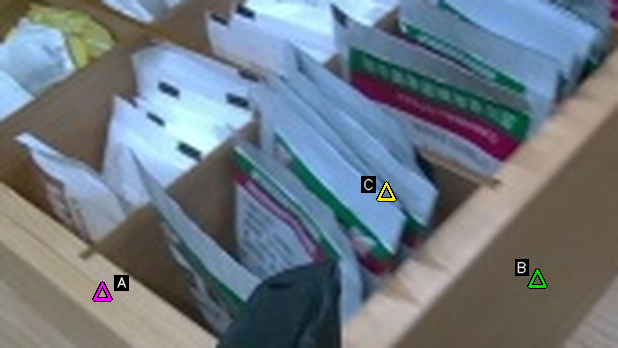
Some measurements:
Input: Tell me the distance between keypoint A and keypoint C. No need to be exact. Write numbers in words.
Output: Seventy millimetres.
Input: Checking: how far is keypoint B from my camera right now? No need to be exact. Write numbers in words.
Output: One hundred ninety-five millimetres.
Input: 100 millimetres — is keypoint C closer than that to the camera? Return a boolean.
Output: False
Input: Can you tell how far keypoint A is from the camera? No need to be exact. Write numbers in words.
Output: One hundred eighty-eight millimetres.
